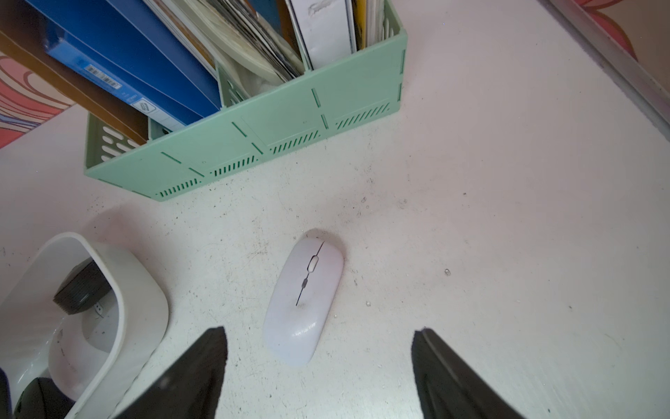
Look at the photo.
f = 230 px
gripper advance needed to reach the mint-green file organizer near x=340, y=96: 18.5 cm
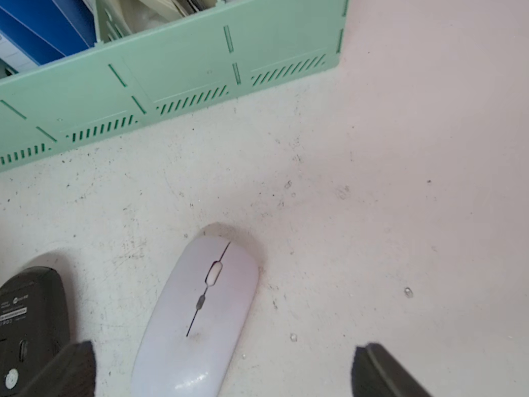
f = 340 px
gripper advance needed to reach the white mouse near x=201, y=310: 9.2 cm
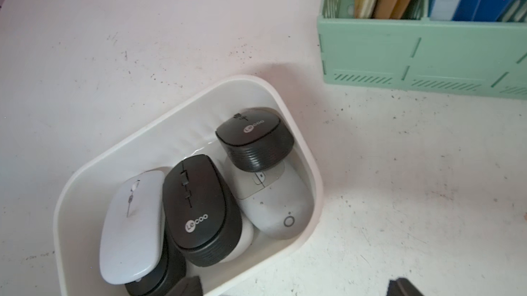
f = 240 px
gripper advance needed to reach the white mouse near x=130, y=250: 10.0 cm
